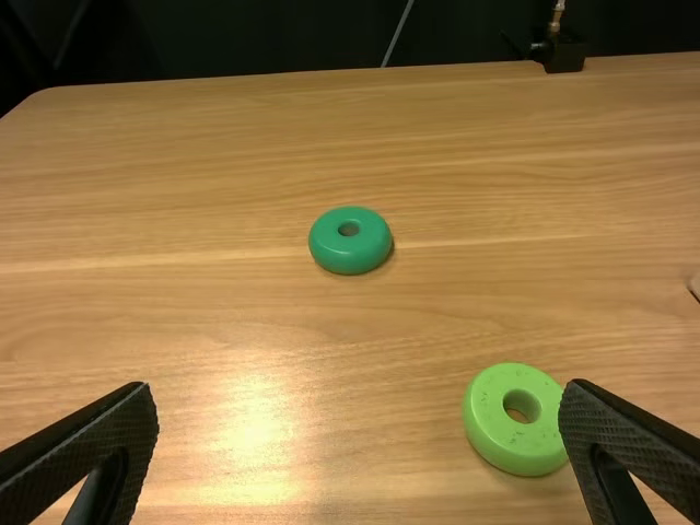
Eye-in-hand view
pixel 395,88 further from lens than pixel 478,374
Answer yes or no.
yes
What depth does the camera see pixel 683,161 at? Give it in centimetres.
approx. 37.7 centimetres
From the camera's point of view, is pixel 165,113 or pixel 560,478 farther away?
pixel 165,113
Tell me the distance from the viewpoint to pixel 637,469. Give it in centimetres.
approx. 6.1 centimetres
i need the depth for pixel 153,43
Give it in centimetres.
approx. 57.1 centimetres
Straight-line distance, pixel 683,161 to pixel 395,88? Give it in centimetres.
approx. 30.4 centimetres
